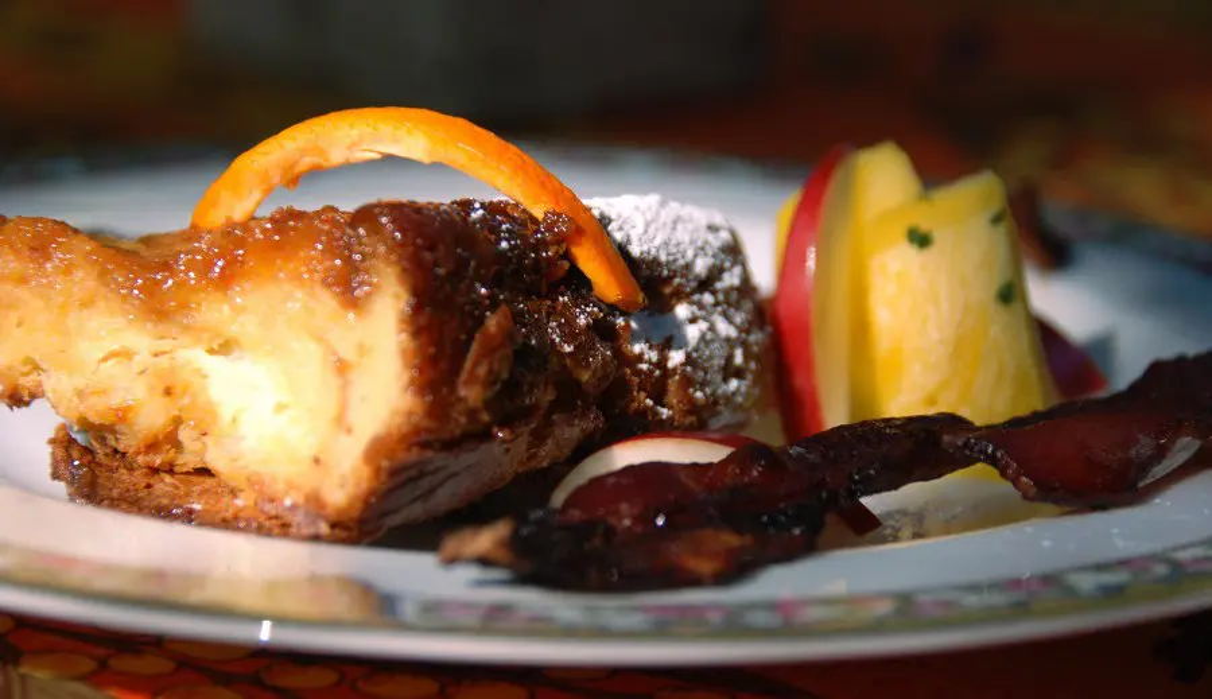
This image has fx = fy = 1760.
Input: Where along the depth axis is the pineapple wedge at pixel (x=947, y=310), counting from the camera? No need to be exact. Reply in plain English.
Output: 28 cm.
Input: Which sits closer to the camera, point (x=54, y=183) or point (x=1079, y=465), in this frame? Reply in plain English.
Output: The closer one is point (x=1079, y=465).
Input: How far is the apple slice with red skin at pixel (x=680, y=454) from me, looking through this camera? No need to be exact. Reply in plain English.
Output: I'd estimate 24 cm.
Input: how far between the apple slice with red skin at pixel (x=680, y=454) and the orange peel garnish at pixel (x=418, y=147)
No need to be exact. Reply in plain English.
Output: It comes to 5 cm.
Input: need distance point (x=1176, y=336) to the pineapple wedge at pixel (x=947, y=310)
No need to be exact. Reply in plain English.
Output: Looks like 7 cm.
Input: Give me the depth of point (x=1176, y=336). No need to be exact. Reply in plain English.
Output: Roughly 32 cm from the viewpoint.
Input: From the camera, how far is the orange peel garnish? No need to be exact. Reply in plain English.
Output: Estimated at 23 cm.
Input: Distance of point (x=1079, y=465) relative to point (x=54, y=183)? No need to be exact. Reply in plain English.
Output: It comes to 24 cm.
